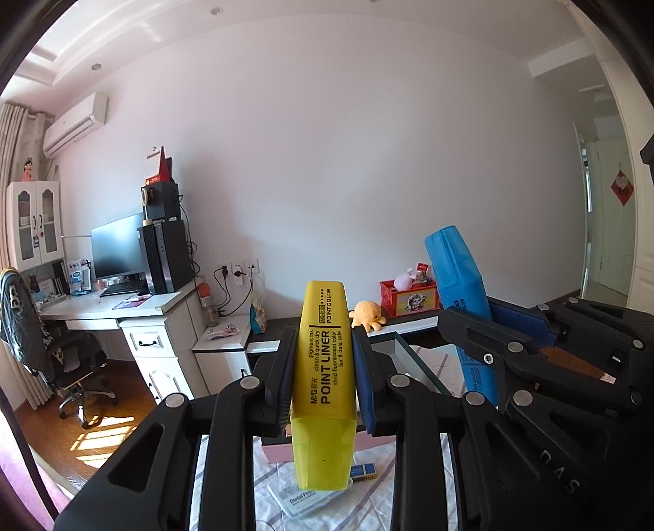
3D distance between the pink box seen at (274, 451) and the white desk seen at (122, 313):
1109 mm
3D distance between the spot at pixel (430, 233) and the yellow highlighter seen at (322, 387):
1639 mm
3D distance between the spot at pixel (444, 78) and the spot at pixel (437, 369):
1982 mm
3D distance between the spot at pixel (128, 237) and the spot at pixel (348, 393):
1668 mm
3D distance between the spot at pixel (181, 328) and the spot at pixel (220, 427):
1255 mm
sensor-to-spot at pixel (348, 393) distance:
86 mm
